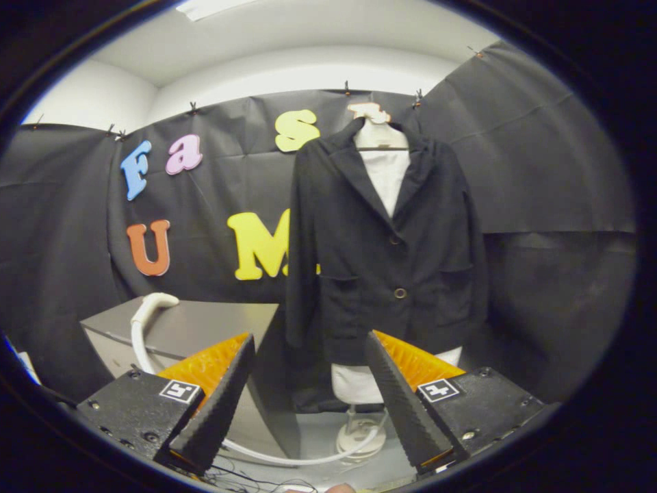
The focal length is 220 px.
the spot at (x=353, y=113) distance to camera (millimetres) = 789
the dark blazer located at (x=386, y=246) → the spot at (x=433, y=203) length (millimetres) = 154
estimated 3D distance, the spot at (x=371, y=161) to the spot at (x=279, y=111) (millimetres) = 611
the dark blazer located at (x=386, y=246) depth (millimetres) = 448
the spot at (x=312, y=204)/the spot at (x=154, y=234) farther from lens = spot at (x=154, y=234)
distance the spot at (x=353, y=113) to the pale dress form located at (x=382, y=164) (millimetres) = 571
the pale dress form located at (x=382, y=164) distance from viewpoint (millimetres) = 448
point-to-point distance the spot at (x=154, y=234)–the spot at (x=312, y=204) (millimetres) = 776
